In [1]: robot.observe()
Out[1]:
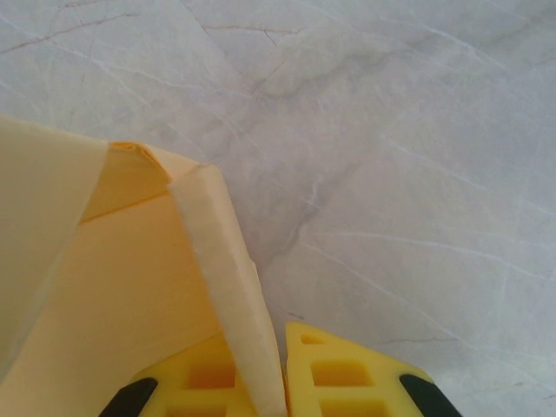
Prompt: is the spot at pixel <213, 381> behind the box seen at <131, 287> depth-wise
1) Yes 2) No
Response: 2

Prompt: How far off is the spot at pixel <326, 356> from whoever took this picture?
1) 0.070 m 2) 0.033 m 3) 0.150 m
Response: 1

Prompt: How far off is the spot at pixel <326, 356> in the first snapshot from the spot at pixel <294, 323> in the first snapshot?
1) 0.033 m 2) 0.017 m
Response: 2

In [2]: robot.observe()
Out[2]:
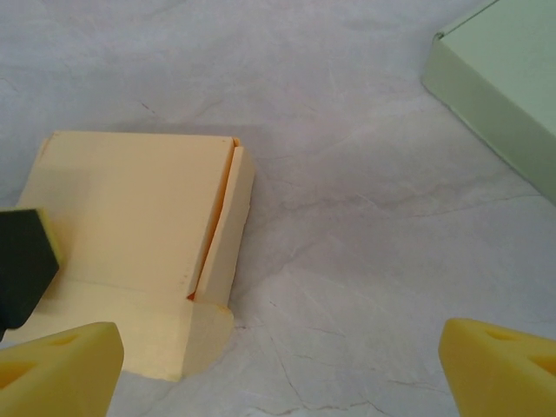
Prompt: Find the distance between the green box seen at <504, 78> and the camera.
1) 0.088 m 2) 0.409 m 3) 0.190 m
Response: 3

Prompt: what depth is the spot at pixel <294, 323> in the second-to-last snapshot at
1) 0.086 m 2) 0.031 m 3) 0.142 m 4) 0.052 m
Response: 1

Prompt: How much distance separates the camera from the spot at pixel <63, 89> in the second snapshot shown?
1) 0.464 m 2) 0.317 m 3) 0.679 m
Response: 2

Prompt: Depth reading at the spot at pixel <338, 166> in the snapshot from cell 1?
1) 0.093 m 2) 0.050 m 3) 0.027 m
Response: 1

